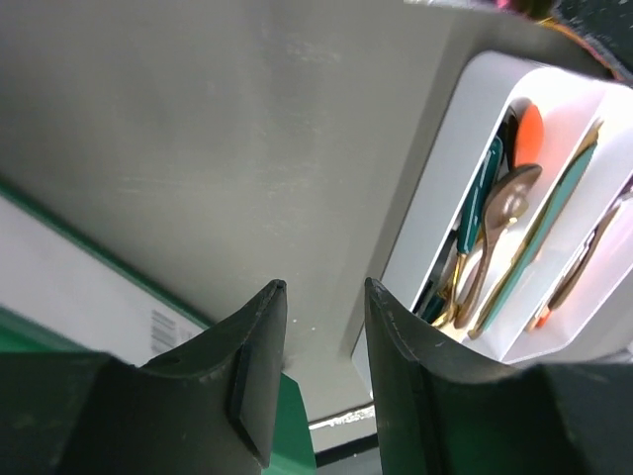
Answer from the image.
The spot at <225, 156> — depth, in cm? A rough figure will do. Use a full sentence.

From the viewpoint of this photo, the spot at <225, 156> is 19 cm away.

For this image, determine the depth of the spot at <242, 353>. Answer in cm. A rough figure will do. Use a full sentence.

In this image, the depth of the spot at <242, 353> is roughly 8 cm.

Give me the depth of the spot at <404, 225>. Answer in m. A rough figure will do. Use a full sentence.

The distance between the lens and the spot at <404, 225> is 0.26 m.

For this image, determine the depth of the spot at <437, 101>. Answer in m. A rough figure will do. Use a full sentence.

The distance from the camera to the spot at <437, 101> is 0.22 m.

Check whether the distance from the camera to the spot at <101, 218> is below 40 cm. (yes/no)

yes

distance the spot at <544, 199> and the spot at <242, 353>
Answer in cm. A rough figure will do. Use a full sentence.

The estimated distance from the spot at <242, 353> to the spot at <544, 199> is 24 cm.

